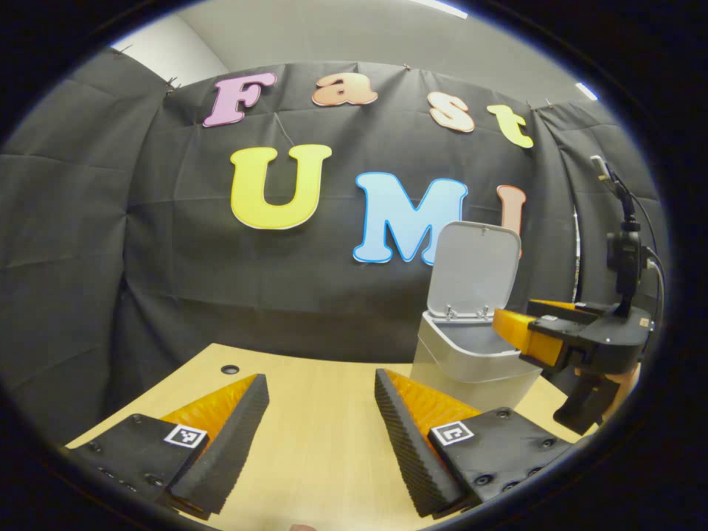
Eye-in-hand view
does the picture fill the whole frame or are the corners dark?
the corners are dark, fisheye style
How far from the camera would you say the light wooden table at (319, 435) is?
38.5 cm.
What's the distance from my viewpoint to the surface at (339, 160)?
72.1 cm.
What's the camera's distance to the surface at (213, 204)?
69.0 cm.
What's the camera depth reading for the surface at (380, 128)?
70.4 cm.
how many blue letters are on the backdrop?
there's one blue letter, the m.
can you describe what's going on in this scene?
a gripper with black and orange fingers is held over a light wooden table, with a white bin standing open on the right next to another similar gripper. behind the table hangs a black cloth backdrop with colourful letters spelling "fast umi".
